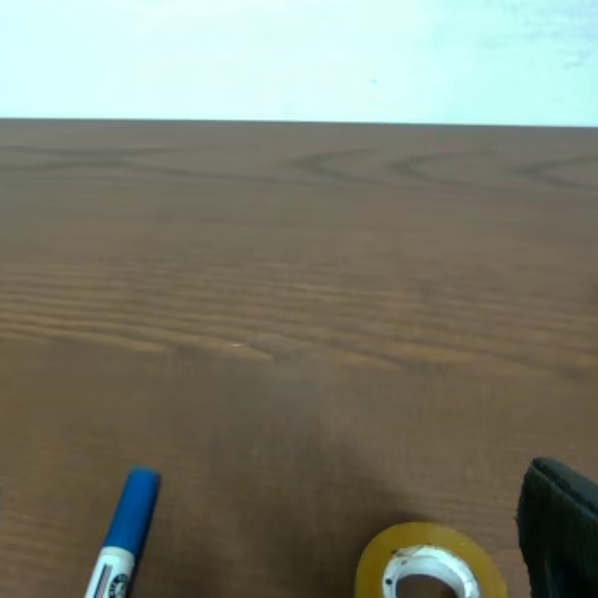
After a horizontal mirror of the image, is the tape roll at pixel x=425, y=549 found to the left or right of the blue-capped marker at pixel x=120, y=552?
left
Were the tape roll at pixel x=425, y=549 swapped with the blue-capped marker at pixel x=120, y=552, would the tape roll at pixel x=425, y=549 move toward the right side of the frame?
no
